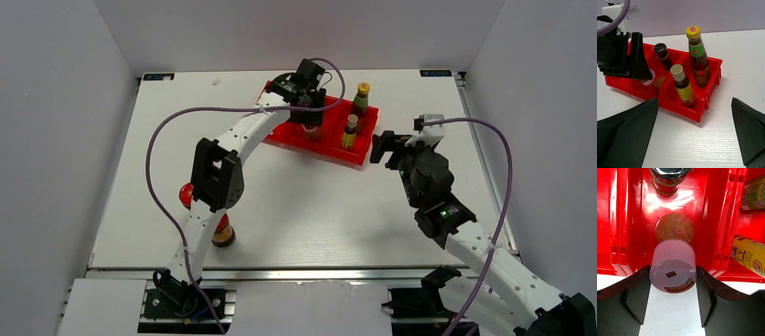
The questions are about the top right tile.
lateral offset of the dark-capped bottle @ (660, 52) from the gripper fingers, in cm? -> left 11.4 centimetres
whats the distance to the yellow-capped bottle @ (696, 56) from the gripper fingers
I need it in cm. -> 20.9 centimetres
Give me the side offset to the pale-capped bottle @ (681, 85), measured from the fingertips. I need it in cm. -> left 4.0 centimetres
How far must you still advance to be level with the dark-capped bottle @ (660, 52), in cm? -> 25.5 centimetres
